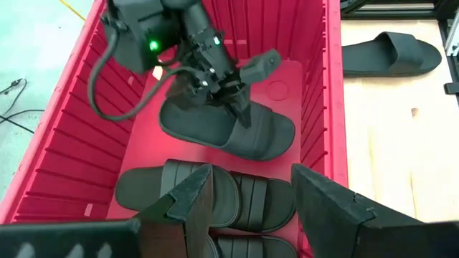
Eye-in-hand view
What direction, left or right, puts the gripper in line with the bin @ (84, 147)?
left
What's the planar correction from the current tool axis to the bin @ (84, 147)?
left by 26.9cm and down by 11.1cm
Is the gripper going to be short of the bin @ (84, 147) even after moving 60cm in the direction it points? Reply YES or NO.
NO
